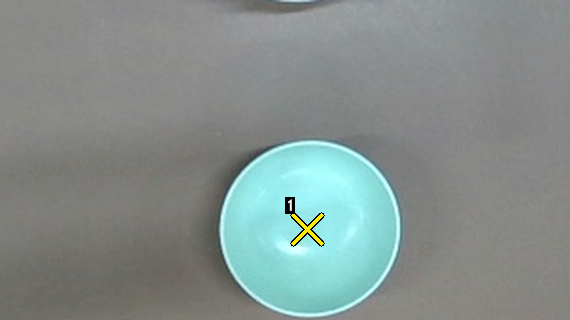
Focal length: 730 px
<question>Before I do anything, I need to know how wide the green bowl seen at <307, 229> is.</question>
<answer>13.7 centimeters</answer>
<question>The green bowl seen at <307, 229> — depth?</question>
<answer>58.1 centimeters</answer>
